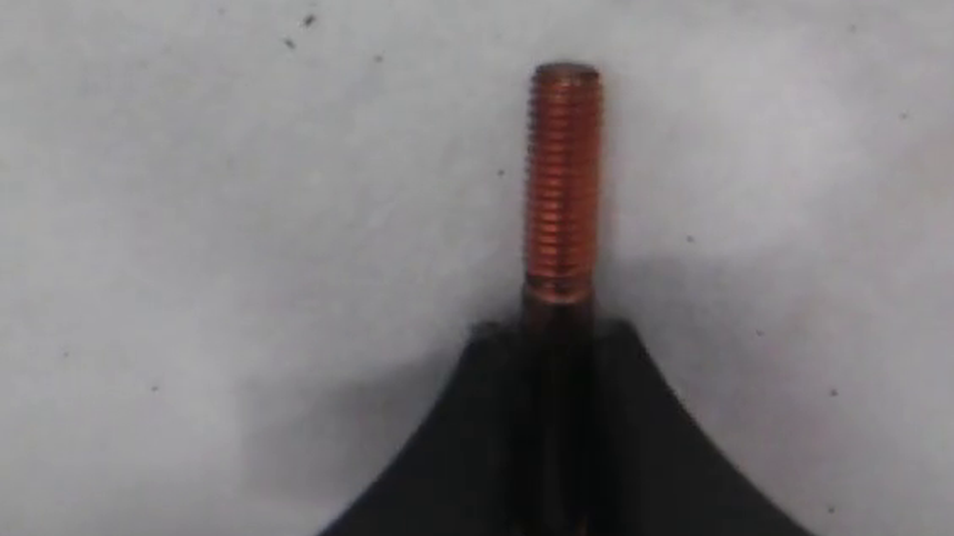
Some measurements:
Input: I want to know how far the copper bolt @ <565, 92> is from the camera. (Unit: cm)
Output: It's 10.0 cm away.
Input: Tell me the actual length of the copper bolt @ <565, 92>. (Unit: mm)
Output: About 31 mm, I think.
